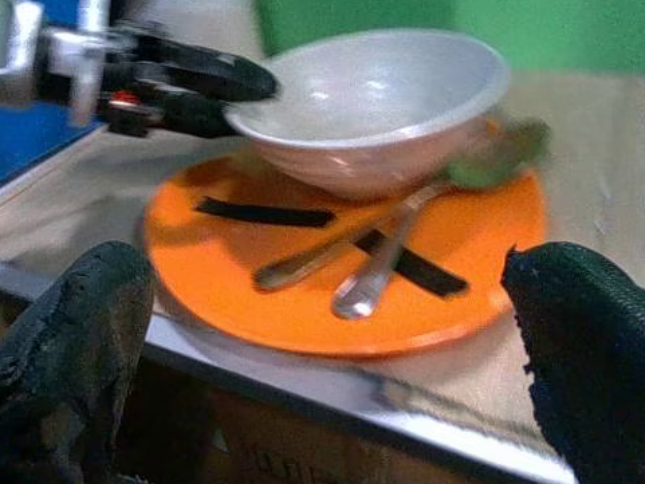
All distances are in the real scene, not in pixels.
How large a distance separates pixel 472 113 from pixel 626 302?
0.20m

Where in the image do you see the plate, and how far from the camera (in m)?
(227, 275), 0.293 m

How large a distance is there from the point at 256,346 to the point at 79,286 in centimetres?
19.2

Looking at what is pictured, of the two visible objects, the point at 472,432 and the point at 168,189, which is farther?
the point at 168,189

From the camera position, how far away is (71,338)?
6.9 centimetres

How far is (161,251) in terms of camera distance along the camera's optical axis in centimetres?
31.4

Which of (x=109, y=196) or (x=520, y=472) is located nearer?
(x=520, y=472)

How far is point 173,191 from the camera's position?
361 mm

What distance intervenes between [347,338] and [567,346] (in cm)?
16.5

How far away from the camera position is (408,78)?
0.35 meters

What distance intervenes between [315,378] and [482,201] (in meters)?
0.13

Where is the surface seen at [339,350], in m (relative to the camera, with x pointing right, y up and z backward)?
(0.007, -0.046, -0.237)

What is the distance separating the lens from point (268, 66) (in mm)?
358

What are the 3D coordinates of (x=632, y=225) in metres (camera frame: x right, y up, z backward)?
(0.161, 0.009, -0.293)

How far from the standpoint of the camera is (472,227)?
28.6 cm

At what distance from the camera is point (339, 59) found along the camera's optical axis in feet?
1.22

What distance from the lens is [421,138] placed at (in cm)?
25.3
